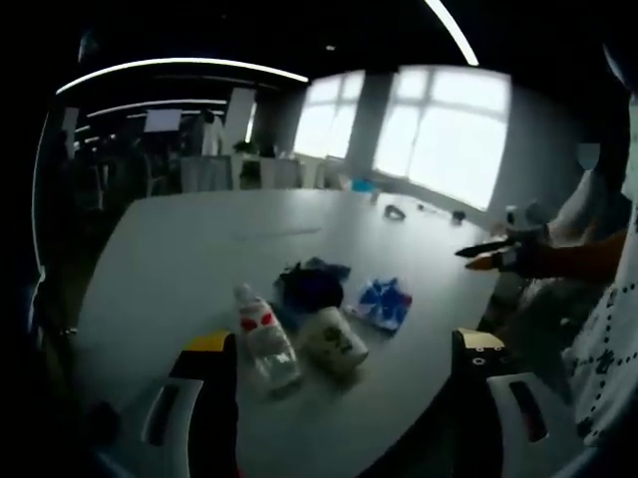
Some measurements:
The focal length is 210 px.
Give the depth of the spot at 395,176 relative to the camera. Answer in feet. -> 9.0
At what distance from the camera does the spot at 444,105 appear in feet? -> 6.6
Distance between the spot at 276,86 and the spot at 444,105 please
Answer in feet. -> 13.9
